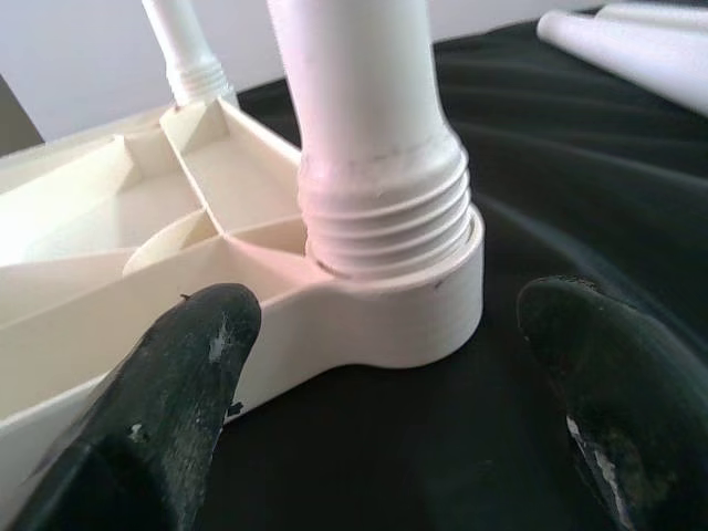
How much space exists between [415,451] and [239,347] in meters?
0.070

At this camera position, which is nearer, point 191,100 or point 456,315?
point 456,315

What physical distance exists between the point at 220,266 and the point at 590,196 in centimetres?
18.0

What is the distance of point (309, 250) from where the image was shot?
14.5cm

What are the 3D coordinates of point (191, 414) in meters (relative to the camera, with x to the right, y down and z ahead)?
(-0.024, 0.023, 0.067)

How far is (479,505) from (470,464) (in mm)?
11

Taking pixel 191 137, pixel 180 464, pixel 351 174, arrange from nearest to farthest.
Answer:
pixel 180 464, pixel 351 174, pixel 191 137

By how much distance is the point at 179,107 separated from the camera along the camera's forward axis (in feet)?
1.128

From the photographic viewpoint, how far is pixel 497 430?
12.7 cm

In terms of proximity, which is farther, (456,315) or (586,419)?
(456,315)

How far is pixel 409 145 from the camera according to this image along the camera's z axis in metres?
0.114

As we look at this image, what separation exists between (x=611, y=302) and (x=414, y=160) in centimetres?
5.7

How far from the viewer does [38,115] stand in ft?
1.924

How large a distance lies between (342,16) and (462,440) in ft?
0.375

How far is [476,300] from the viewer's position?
0.151 meters

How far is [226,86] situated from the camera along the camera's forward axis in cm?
35.6

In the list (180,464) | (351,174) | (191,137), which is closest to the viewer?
(180,464)

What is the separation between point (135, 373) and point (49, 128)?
0.676m

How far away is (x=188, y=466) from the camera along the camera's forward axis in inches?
2.58

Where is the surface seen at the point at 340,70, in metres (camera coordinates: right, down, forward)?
(-0.003, -0.044, 0.104)

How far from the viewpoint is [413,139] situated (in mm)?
114

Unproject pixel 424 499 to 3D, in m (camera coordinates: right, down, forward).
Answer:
(0.018, 0.063, 0.118)

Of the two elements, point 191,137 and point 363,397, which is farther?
point 191,137
